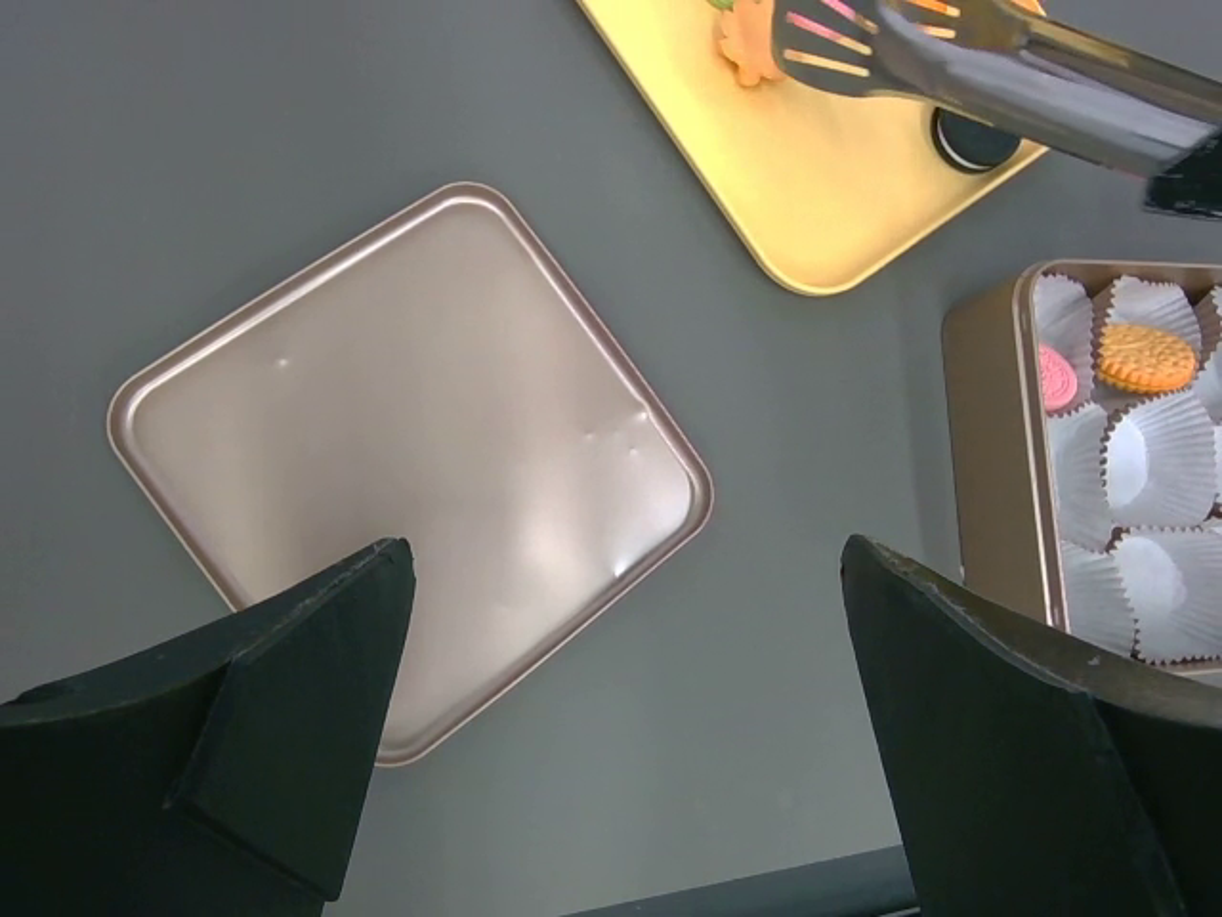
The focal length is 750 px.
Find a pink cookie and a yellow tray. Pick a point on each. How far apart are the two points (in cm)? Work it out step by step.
Pink cookie: pixel (1058, 383), depth ≈ 35.0 cm
Yellow tray: pixel (829, 182), depth ≈ 36.6 cm
Offset across the image ≈ 14.5 cm
Depth offset = 36.6 - 35.0 = 1.6 cm
Straight-line distance = √(offset across the image² + depth offset²) = √(14.5² + 1.6²) = 14.6 cm
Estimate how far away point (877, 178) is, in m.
0.37
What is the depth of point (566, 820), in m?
0.31
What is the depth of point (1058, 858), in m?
0.07
